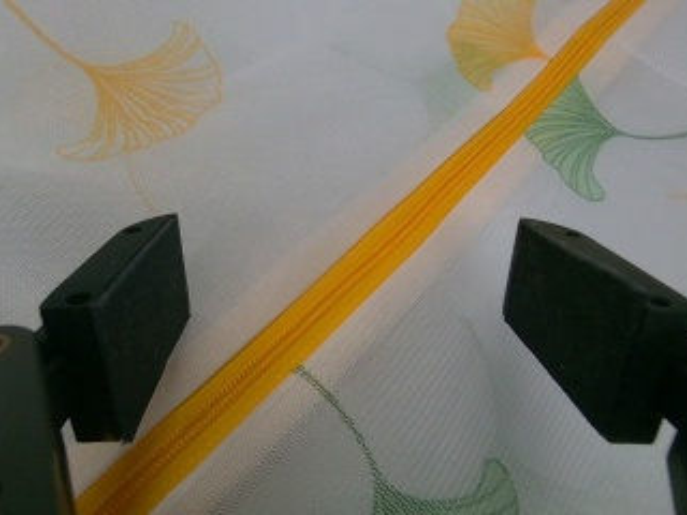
(1) Which sits further from the lens, point [591, 277] or point [645, 31]?
[A] point [645, 31]
[B] point [591, 277]
Solution: [A]
(2) Distance from camera: which is greater, point [44, 380] or point [462, 196]?
[A] point [44, 380]
[B] point [462, 196]
Solution: [B]
(3) What distance separates point [89, 325] from the camera?
[A] 1.5 inches
[B] 8.6 inches
[C] 2.7 inches
[D] 4.8 inches
Solution: [C]
(4) Estimate the real-world distance between point [593, 363] and point [213, 89].
[A] 2.5 inches
[B] 5.4 inches
[C] 11.7 inches
[D] 1.2 inches
Solution: [B]
(5) Estimate the camera's range to point [213, 89].
[A] 3.6 inches
[B] 2.1 inches
[C] 6.2 inches
Solution: [C]
